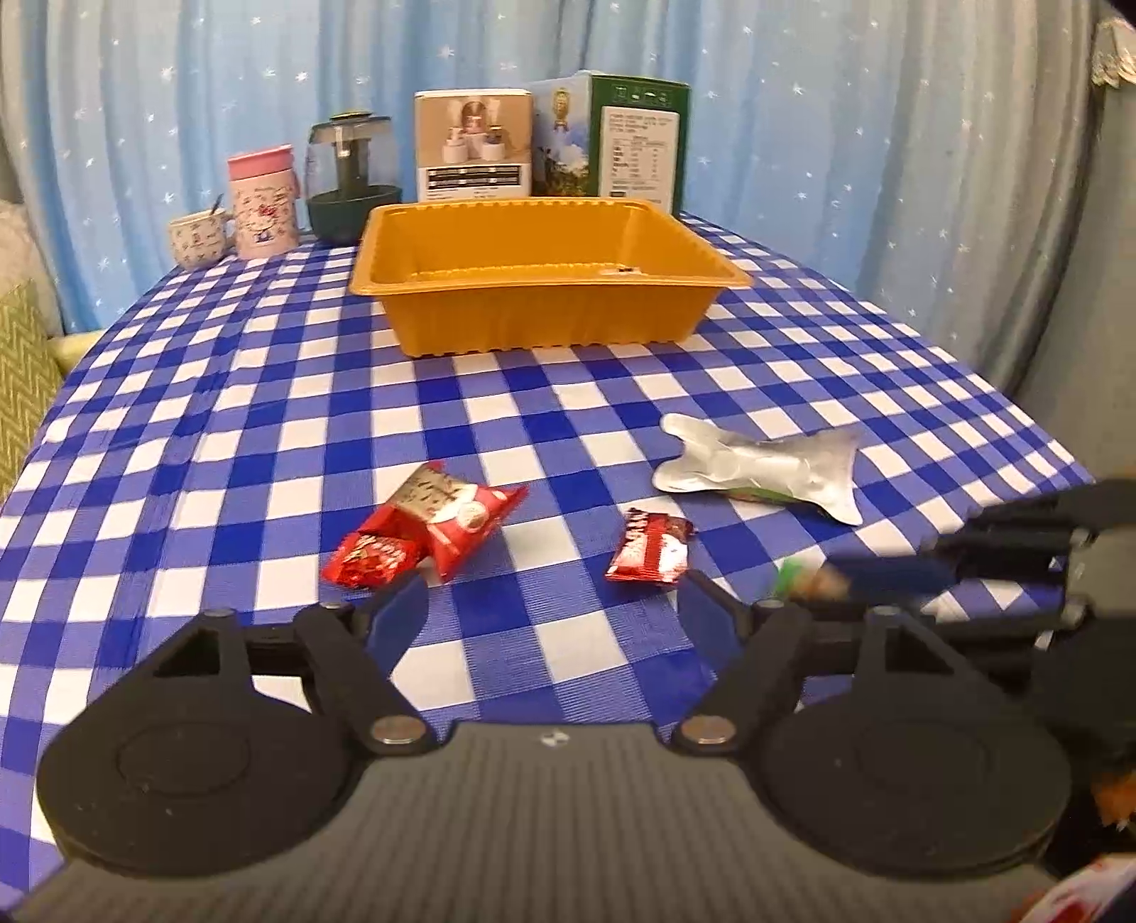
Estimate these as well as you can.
When a scanner sweeps this picture from top to bottom, does it reach the red snack pack earlier than the dark humidifier?
=> No.
A robot reported the single red packet at column 650, row 551 as the less distant object compared with the pink tumbler. Was that report accurate?
=> Yes.
Is this statement false or true: the pink tumbler is not to the left of the red snack pack?
=> False.
Which of the dark humidifier or the single red packet at column 650, row 551 would come nearer the other if slid rightward in the camera's view?
=> The dark humidifier.
If someone behind the camera can't find the pink tumbler, should I say check to the right or left of the red snack pack?
=> Left.
